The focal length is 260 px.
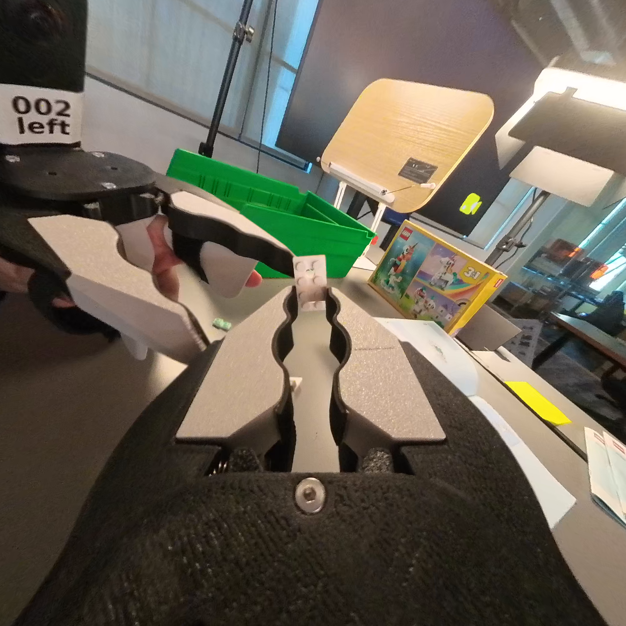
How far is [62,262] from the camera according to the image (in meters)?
0.099

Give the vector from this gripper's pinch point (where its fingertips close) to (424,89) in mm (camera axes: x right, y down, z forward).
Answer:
(231, -451, 391)

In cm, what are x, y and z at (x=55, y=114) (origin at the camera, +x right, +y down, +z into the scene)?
(-13.3, -10.3, 13.6)

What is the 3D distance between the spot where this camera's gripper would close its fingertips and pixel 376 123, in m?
0.634

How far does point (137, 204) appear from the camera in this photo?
0.151m

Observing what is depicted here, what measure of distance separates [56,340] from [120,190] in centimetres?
12.6

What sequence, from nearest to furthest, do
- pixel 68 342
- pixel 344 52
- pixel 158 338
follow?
1. pixel 158 338
2. pixel 68 342
3. pixel 344 52

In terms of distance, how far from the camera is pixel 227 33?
206.5 cm

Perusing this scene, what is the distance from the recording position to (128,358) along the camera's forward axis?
198 millimetres

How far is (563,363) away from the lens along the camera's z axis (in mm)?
3588

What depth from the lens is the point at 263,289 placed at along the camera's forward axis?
0.361 m

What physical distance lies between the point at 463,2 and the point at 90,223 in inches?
76.13

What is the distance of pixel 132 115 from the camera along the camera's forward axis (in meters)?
2.120

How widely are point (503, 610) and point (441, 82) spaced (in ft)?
6.391

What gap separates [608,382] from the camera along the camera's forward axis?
2.039 metres

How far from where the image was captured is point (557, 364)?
3.493m

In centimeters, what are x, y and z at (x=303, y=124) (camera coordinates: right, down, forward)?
(-5.0, -94.1, 131.0)

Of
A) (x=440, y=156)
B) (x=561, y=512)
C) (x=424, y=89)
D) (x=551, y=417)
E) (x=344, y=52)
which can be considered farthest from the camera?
(x=344, y=52)

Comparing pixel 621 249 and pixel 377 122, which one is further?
pixel 621 249

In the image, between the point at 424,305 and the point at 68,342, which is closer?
the point at 68,342

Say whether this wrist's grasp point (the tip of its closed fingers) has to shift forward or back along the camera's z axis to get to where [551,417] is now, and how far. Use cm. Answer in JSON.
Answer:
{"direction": "forward", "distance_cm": 23.9}

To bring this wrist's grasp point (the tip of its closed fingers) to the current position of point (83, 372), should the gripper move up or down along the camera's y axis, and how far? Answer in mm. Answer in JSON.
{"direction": "down", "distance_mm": 54}

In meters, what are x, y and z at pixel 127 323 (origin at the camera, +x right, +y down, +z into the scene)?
(-0.070, 0.004, 0.099)

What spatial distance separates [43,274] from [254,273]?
0.124 metres

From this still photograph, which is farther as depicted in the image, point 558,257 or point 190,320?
point 558,257

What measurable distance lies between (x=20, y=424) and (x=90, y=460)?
0.140 ft

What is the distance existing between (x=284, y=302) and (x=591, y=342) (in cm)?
243.6
